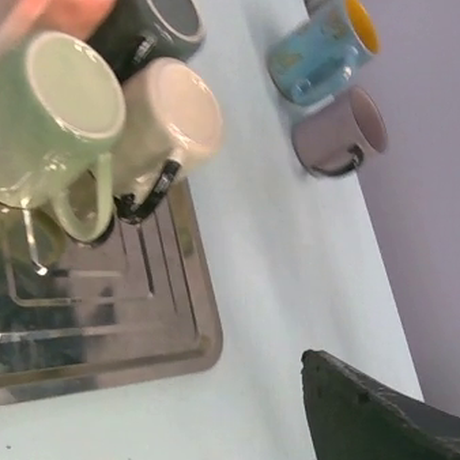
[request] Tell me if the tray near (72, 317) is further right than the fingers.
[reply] nope
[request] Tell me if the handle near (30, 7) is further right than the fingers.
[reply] nope
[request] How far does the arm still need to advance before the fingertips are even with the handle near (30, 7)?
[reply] Approximately 27.9 centimeters.
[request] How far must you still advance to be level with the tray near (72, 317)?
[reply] Around 15.1 centimeters to go.
